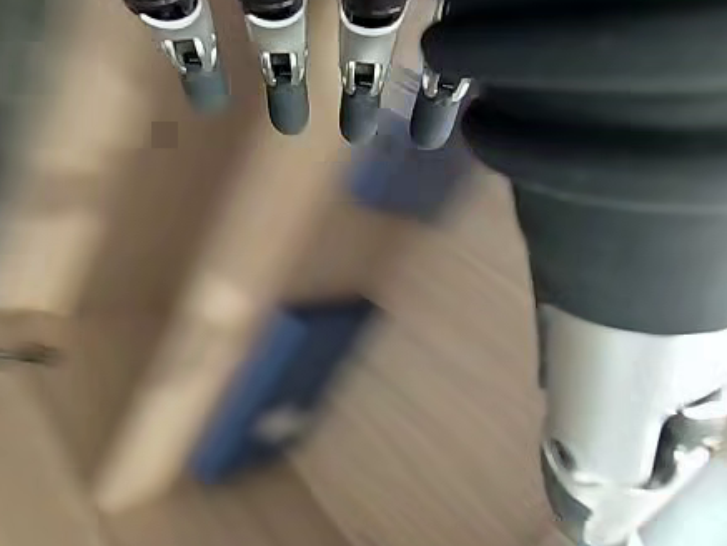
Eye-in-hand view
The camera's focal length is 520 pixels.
1. What's the depth of the spot at pixel (x=584, y=476) in this frame?
A: 52 millimetres
B: 84 millimetres
B
2. What's the z-distance of the spot at pixel (x=275, y=107) from the camera?
A: 86 millimetres
B: 184 millimetres
C: 19 millimetres
D: 40 millimetres
B
3. Is the spot at pixel (x=386, y=24) nearer than 300 millimetres to the camera or not?
A: Yes
B: No
A
4. Need the farther of the spot at pixel (x=468, y=302) and the spot at pixel (x=613, y=535) from the camera.
A: the spot at pixel (x=468, y=302)
B: the spot at pixel (x=613, y=535)
A
